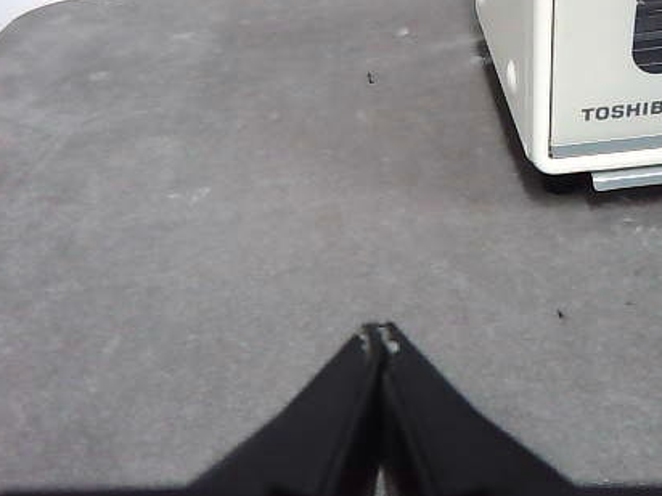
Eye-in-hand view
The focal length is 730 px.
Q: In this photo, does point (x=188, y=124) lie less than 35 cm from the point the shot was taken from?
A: No
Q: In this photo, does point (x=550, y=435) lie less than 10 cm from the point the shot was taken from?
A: No
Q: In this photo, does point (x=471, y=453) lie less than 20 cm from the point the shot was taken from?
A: Yes
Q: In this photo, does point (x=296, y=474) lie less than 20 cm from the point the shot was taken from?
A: Yes
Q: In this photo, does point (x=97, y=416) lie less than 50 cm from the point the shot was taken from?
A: Yes
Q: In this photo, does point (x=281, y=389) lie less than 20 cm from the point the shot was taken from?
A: No
